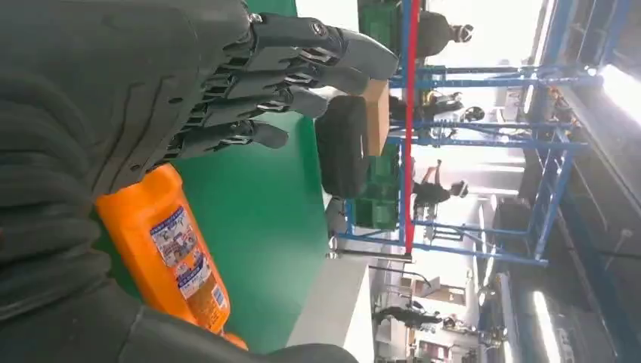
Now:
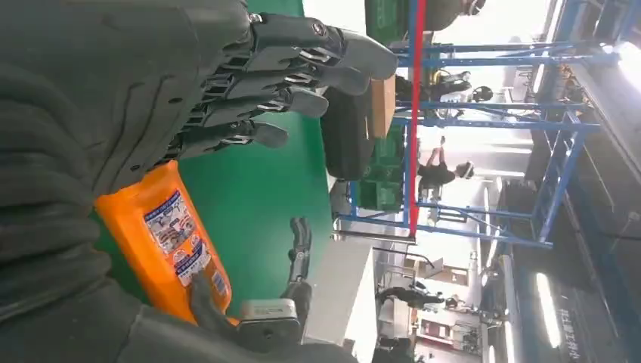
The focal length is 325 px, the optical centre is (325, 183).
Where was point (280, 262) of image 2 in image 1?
[278, 279]
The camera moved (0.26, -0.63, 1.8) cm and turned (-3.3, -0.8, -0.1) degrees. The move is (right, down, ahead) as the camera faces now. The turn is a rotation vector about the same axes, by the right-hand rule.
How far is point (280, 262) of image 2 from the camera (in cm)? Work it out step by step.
In image 1: (278, 279)
Lens distortion: small
With the camera's turn undone = (278, 279) rotated by (3.3, 0.8, 0.1) degrees = (283, 259)
Disparity in x = 283 − 280 = 3 px, too small to triangulate
Estimated depth ≈ 70.5 cm
